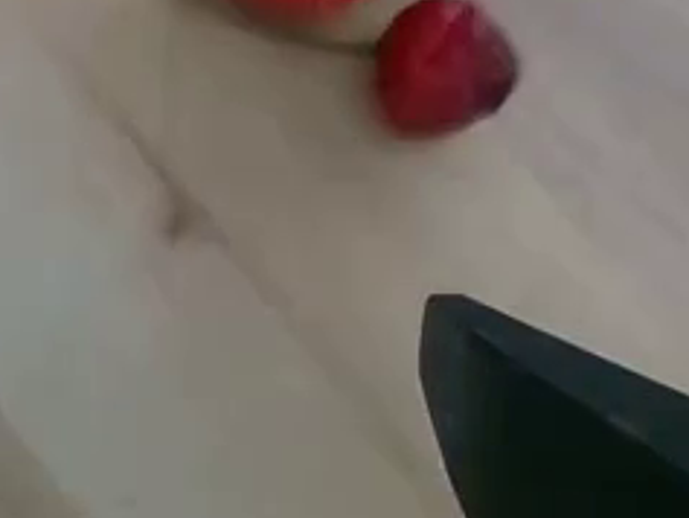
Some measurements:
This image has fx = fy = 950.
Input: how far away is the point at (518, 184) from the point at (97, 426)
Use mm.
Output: 78 millimeters
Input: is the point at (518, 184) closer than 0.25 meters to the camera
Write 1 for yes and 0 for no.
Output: 1
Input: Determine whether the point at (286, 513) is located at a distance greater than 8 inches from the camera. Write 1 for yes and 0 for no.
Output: 0
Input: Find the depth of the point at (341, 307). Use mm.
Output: 155 millimeters
